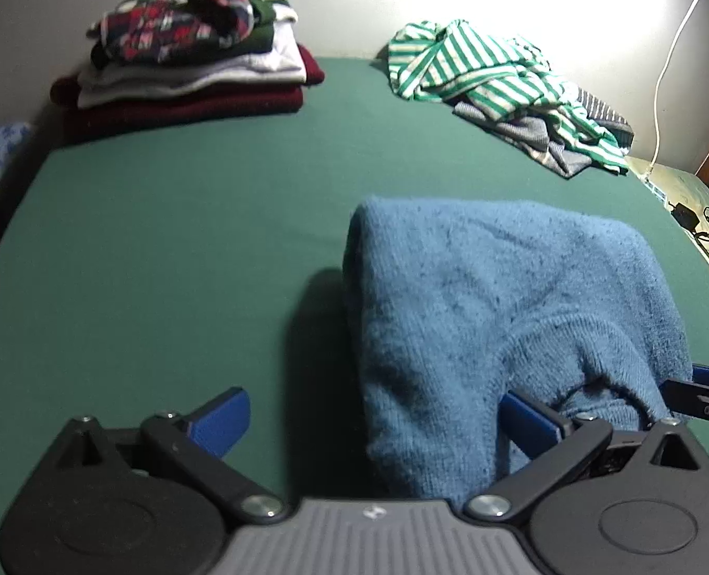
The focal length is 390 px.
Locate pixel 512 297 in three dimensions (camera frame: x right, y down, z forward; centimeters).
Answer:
(7.3, 0.5, 17.0)

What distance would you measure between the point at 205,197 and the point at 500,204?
8.57 inches

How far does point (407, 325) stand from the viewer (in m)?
0.150

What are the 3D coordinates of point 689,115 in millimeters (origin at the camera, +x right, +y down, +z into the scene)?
(1004, -538, 756)

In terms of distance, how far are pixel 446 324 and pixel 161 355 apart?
0.514 ft

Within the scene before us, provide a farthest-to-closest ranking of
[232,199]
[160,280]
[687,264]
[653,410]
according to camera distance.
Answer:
[687,264] > [232,199] > [160,280] > [653,410]

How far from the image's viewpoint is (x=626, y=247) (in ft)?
0.664

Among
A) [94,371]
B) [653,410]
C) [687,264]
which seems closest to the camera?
[653,410]

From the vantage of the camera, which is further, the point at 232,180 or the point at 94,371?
the point at 232,180

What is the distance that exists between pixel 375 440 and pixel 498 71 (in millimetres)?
477

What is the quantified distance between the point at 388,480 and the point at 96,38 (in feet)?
1.479

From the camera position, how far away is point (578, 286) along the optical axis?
0.605ft

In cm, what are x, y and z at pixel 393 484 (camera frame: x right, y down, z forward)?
(1.2, 6.6, 11.8)

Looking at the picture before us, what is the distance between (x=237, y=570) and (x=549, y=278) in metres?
0.189

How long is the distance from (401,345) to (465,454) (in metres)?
0.047

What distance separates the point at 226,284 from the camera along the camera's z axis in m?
0.238

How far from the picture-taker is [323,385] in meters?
0.204

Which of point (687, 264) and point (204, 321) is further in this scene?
point (687, 264)

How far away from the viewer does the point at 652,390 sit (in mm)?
150

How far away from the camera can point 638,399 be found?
14.4 cm

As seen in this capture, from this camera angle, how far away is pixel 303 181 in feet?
1.033

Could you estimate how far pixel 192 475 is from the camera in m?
0.065

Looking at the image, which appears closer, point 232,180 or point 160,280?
point 160,280
